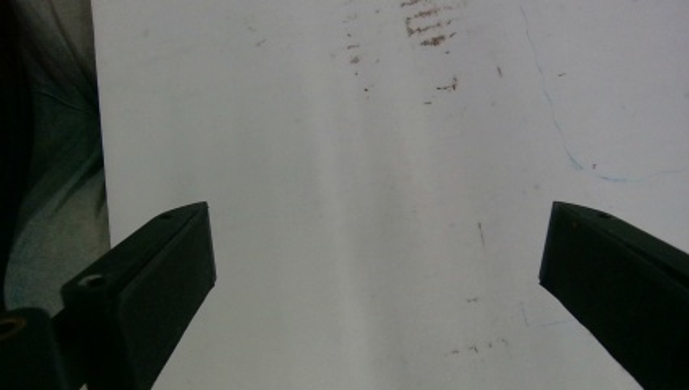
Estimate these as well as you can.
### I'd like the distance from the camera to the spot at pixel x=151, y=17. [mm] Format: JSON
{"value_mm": 257}

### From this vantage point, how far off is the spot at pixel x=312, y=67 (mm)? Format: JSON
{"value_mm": 240}

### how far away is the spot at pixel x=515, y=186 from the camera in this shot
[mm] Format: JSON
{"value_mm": 218}

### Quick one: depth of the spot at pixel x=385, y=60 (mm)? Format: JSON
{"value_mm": 237}

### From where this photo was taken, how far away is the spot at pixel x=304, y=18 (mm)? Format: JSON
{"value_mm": 246}

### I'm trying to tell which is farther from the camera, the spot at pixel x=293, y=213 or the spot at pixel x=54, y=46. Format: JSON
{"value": "spot at pixel x=54, y=46"}

